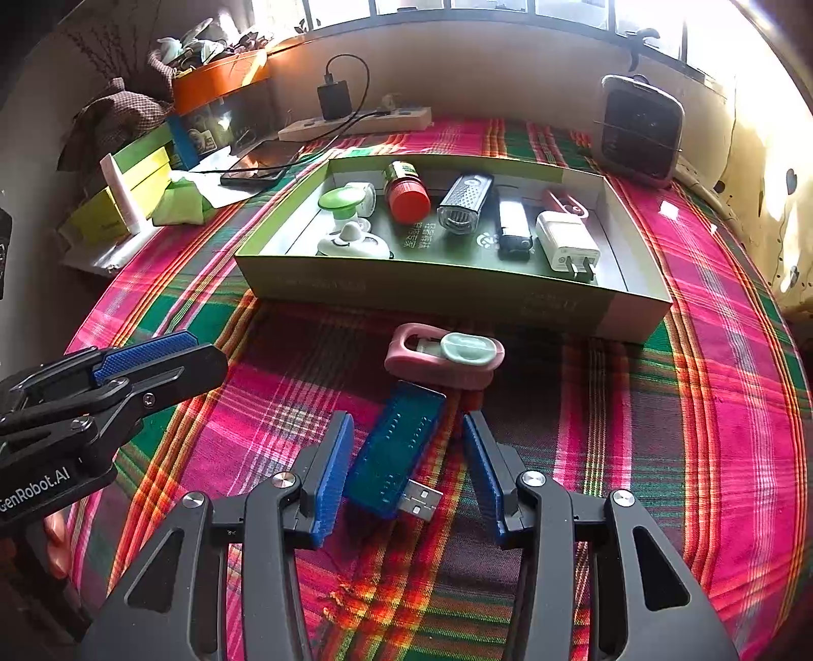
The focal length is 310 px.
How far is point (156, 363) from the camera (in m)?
0.089
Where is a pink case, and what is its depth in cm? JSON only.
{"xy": [405, 363], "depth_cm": 13.0}
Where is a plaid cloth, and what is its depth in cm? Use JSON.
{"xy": [425, 586], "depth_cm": 9.0}
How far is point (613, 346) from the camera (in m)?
0.142
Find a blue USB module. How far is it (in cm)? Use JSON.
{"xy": [387, 457], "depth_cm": 11.1}
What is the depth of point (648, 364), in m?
0.132
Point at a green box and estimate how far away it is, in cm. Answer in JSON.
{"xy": [441, 274], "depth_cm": 13.9}
